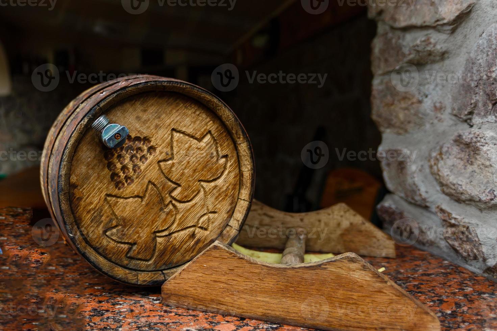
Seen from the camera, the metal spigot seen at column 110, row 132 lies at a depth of 68 centimeters.
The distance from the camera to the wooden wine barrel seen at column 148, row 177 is 73 centimeters.
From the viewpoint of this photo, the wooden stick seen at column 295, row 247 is 83 centimeters away.
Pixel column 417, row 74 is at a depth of 90 centimeters.
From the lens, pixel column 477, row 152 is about 76 centimeters away.
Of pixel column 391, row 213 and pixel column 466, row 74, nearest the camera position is pixel column 466, row 74.
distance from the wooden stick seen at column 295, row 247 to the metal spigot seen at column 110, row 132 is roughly 29 centimeters
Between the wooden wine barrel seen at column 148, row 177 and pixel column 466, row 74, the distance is 41 centimeters.
